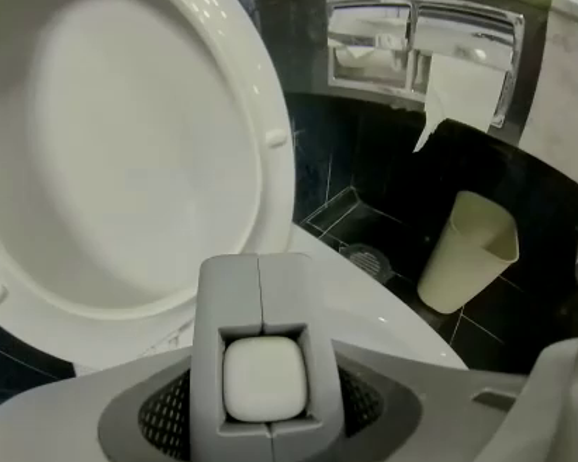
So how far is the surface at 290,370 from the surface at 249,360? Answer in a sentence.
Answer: As the crow flies, the surface at 290,370 to the surface at 249,360 is 1.6cm.
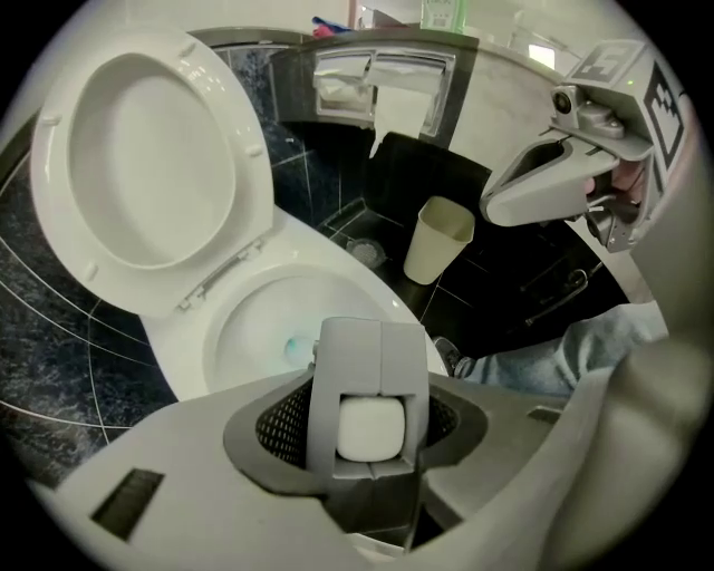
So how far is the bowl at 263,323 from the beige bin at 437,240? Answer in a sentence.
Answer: As the crow flies, the bowl at 263,323 to the beige bin at 437,240 is 57.1cm.
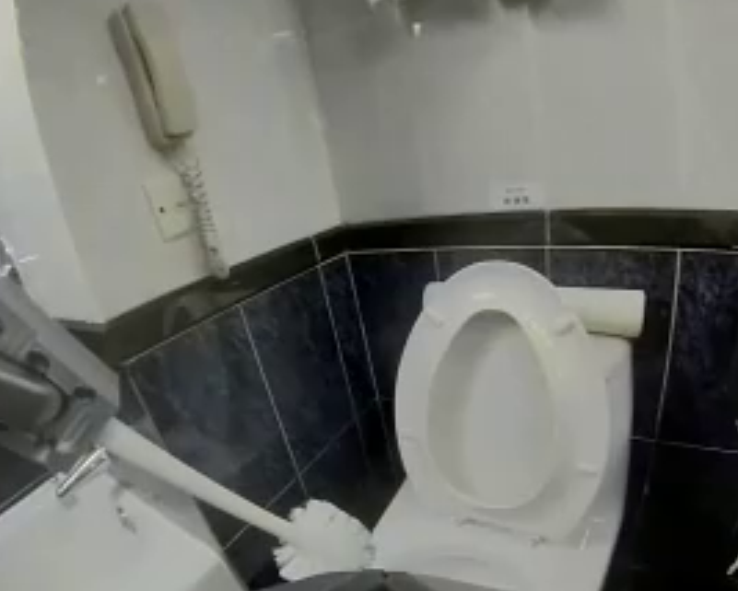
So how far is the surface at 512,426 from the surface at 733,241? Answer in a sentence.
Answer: As the crow flies, the surface at 512,426 to the surface at 733,241 is 48.1cm.
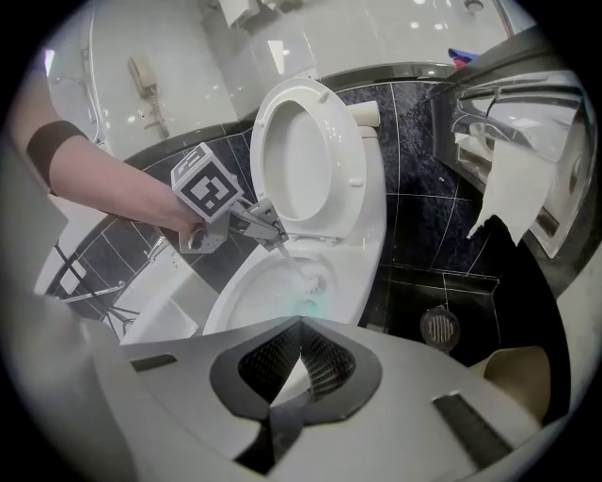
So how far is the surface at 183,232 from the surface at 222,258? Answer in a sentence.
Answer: As the crow flies, the surface at 183,232 to the surface at 222,258 is 50.0cm.
